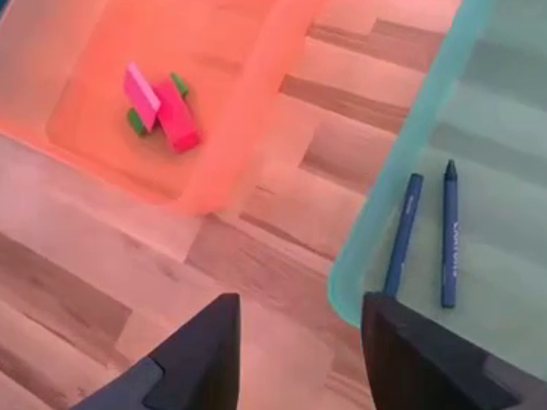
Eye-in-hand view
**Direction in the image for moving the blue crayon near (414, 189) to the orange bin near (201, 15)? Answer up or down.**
Up

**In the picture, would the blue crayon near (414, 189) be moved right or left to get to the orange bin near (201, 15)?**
Left

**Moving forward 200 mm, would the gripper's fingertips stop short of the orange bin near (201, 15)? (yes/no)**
Yes

